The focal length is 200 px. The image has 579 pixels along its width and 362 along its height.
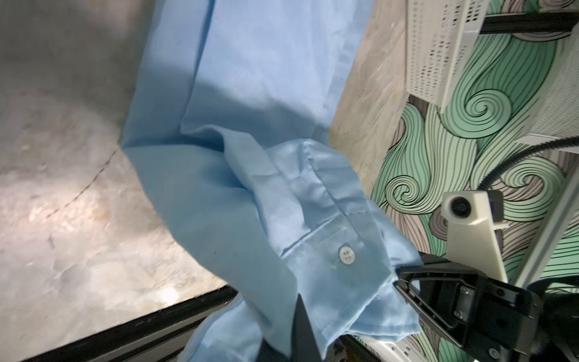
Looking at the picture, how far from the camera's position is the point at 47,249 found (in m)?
0.122

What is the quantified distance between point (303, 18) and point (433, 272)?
24.9cm

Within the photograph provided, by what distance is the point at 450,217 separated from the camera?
0.716ft

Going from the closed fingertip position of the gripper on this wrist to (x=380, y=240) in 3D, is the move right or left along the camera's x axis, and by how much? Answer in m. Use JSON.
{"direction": "right", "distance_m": 0.081}

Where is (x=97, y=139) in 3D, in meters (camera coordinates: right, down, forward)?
(-0.114, -0.026, 0.123)

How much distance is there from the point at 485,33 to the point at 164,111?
898mm

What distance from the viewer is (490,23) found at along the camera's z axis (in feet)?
1.913

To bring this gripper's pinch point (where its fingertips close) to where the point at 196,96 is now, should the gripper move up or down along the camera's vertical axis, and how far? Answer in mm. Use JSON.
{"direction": "up", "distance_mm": 108}

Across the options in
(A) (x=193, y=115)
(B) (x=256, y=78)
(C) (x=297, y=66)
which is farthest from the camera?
(C) (x=297, y=66)

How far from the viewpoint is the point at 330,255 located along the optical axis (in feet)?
0.540

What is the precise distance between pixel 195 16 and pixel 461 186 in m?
0.787

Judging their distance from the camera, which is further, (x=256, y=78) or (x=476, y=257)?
(x=476, y=257)

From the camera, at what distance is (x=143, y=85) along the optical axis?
124mm

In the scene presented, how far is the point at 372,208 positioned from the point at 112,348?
253 millimetres

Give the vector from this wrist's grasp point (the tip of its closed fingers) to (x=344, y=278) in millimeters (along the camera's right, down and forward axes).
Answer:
(48, 19, 67)

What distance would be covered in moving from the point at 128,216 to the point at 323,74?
231 millimetres

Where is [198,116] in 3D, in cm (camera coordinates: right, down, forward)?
(-6.4, -4.6, 14.9)

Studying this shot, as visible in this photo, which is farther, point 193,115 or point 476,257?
point 476,257

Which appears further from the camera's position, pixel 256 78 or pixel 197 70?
pixel 256 78

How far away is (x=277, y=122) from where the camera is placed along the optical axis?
0.207 m

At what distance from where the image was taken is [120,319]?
169 mm

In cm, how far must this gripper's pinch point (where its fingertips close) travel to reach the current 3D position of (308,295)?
6.8

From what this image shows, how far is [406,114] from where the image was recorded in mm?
711

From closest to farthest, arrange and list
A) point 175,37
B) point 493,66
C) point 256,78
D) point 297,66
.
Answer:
point 175,37 → point 256,78 → point 297,66 → point 493,66

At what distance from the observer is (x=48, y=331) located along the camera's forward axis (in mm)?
135

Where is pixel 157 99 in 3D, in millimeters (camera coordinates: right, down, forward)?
(-83, -51, 131)

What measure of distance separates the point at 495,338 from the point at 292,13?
0.993 ft
